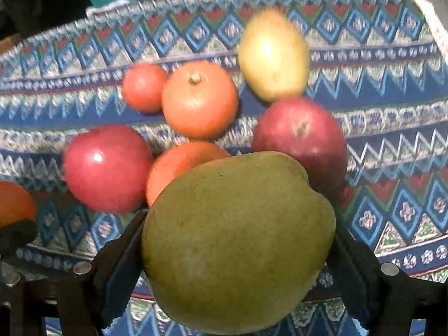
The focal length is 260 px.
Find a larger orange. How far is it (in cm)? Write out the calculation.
Position in the image: (200, 100)
Endpoints: (162, 100), (238, 100)
Size in pixels = 238 - 162 = 76 px
Real size ≈ 6.0 cm
Depth = focal length × real size / size in pixels = 260 × 6.0 / 76 = 20.5 cm
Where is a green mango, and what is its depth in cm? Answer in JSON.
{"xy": [238, 236], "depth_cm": 7.0}
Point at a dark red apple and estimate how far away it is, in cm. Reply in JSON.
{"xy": [108, 162], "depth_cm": 16.2}
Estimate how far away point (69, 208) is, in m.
0.210
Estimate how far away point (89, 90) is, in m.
0.261
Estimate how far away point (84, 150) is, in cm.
16.2
